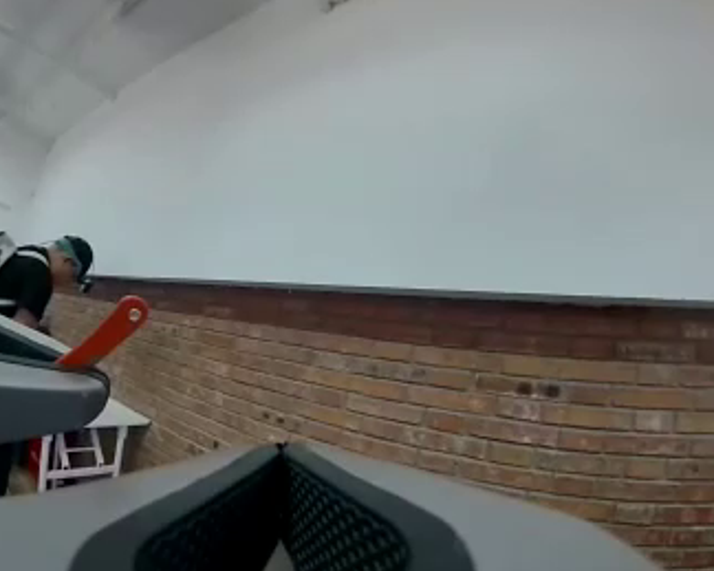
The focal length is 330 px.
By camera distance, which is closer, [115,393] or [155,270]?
[155,270]

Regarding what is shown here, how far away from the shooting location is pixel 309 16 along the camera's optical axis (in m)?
1.274

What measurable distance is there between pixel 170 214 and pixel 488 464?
1.509 metres

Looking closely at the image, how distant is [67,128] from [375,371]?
3.831 m

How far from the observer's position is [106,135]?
189.9 centimetres

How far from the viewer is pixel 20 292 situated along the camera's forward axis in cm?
84.5

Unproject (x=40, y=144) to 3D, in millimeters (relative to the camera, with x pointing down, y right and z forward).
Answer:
(-1617, -3424, 2477)

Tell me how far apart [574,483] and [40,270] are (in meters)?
1.863

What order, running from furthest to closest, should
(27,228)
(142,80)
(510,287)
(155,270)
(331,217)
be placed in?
1. (27,228)
2. (142,80)
3. (155,270)
4. (331,217)
5. (510,287)

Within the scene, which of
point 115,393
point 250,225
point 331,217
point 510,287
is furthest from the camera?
point 115,393

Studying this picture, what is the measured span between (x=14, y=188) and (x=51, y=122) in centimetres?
83.1

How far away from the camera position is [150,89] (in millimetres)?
1755

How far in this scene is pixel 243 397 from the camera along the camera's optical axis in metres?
1.118

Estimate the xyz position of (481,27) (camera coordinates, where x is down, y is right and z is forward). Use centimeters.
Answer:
(-83.5, 44.4, 93.3)

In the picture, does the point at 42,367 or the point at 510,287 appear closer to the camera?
the point at 42,367

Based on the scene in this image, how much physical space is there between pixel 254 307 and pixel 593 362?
3.523 feet

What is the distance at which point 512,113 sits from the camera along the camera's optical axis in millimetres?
844

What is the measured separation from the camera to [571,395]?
0.777 m

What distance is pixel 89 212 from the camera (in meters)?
1.716

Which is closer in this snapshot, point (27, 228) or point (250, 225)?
point (250, 225)

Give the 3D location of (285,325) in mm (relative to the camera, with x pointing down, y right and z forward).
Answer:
(139, -246, 1127)

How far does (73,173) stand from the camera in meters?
2.036

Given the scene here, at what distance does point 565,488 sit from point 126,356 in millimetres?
1857
